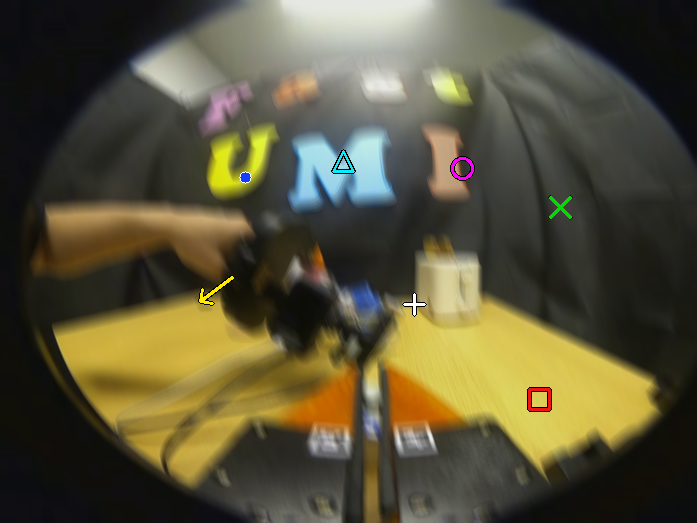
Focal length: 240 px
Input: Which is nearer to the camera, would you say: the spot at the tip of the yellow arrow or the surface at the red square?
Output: The nearer to the camera, of the spot at the tip of the yellow arrow and the surface at the red square, is the surface at the red square.
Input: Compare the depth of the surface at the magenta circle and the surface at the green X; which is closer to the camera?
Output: In the depth comparison of the surface at the magenta circle and the surface at the green X, the closer one is the surface at the green X.
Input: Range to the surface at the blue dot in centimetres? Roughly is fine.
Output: The surface at the blue dot appears at a camera distance of 78 centimeters.
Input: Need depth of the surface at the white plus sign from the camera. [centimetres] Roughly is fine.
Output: The distance between the lens and the surface at the white plus sign is 70 centimeters.
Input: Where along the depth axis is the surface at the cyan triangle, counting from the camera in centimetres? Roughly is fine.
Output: The camera is separated from the surface at the cyan triangle by 75 centimeters.
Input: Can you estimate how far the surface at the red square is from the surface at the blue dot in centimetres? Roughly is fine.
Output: The surface at the blue dot and the surface at the red square are 103 centimeters apart.
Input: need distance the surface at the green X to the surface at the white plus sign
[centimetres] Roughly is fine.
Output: The vector from the surface at the green X to the surface at the white plus sign has a length of 62 centimeters.
